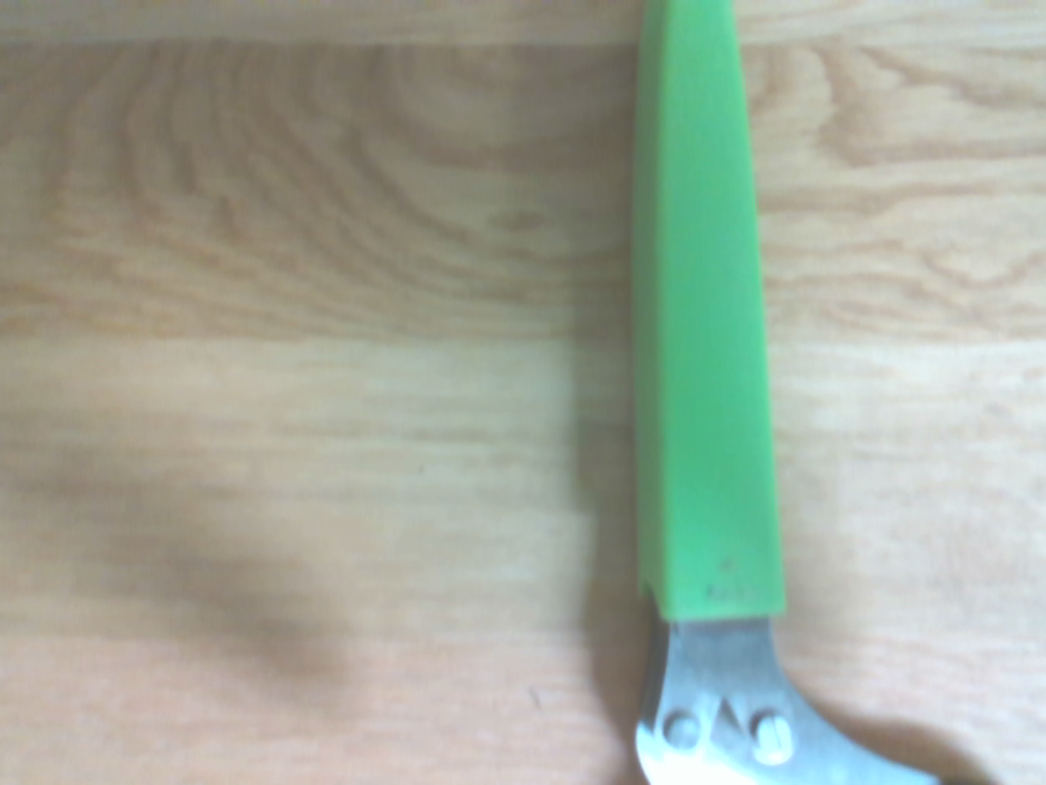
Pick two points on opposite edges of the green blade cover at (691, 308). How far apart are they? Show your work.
True size ≈ 2.0 cm
Endpoints: (635, 313), (762, 304)
Size in the image = √((762 − 635)² + (313 − 304)²) = 127 px
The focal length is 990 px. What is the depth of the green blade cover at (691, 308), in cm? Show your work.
Distance = focal length × true size / size in the image = 990 × 2.0 / 127 = 15.6 cm
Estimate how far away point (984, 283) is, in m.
0.17
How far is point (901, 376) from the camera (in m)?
0.17
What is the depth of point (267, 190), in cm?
16.9
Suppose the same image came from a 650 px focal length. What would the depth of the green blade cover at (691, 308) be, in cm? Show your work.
Distance = focal length × true size / size in the image = 650 × 2.0 / 127 = 10.2 cm
